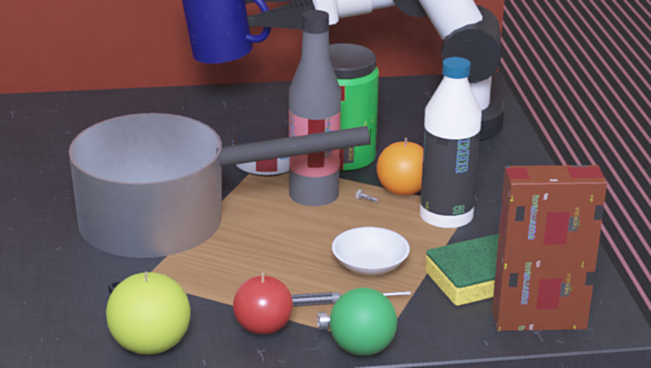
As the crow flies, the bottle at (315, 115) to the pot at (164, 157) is 20 centimetres.
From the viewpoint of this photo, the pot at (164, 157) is 157 centimetres away.
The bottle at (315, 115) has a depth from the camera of 149 centimetres.
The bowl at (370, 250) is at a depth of 146 centimetres.
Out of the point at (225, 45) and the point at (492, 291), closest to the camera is the point at (492, 291).
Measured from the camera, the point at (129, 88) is 182 centimetres away.
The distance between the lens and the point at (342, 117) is 158 centimetres.
